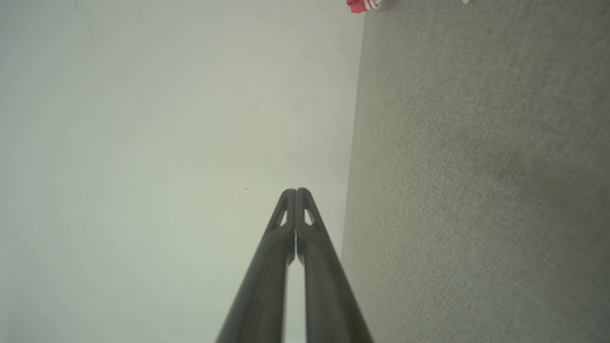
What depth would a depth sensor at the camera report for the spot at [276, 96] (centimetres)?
49.1 cm.

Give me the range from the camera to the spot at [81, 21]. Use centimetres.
40.4 cm.

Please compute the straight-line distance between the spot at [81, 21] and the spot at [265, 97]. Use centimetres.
36.1 cm.

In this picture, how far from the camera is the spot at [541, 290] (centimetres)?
11.5 cm.

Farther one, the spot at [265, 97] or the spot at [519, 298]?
The spot at [265, 97].

